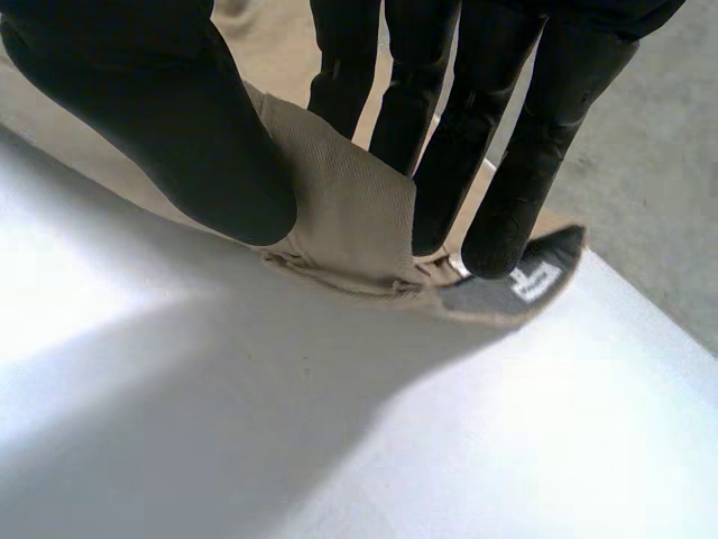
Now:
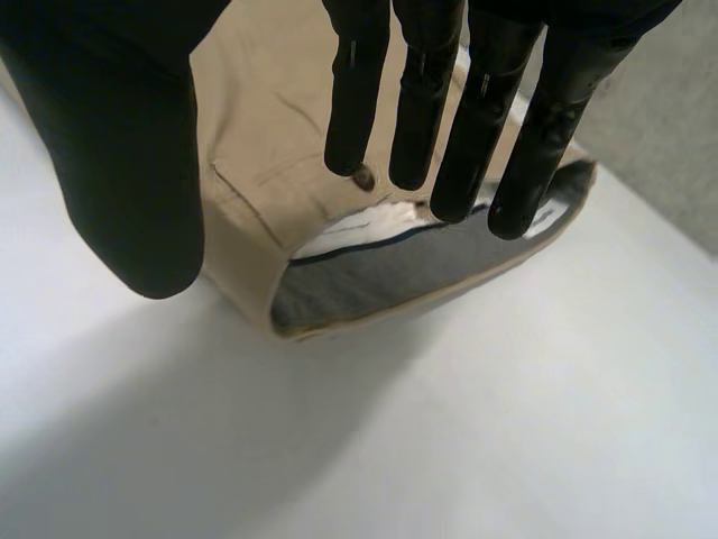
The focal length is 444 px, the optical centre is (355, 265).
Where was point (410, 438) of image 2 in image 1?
out of view
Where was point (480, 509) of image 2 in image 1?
out of view
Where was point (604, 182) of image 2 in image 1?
[587, 262]
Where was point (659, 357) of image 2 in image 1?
[674, 481]
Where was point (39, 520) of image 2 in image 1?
out of view
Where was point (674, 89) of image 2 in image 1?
[653, 173]
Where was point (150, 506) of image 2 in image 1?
out of view
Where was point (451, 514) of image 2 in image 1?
out of view
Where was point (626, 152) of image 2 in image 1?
[607, 231]
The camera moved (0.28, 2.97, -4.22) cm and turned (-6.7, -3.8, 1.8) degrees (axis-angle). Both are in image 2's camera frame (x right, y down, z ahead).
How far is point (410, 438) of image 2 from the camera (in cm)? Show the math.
Same point in image 1: out of view, so can't triangulate
Estimated depth ≈ 17.9 cm
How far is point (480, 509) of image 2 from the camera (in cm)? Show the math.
Same point in image 1: out of view, so can't triangulate
Estimated depth ≈ 17.5 cm
